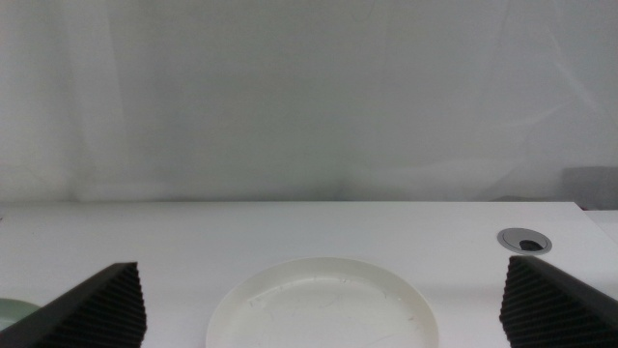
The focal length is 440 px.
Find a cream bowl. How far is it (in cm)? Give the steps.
Location: (289, 309)
Opposite edges: (221, 302), (427, 302)
Size in the image = 427 - 221 = 206 px
True size: about 17.8 cm
Distance from the camera = focal length * true size / size in the image = 440 * 17.8 / 206 = 38.0 cm
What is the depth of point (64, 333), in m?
0.086
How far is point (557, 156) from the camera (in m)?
0.619
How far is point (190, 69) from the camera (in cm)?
55.3
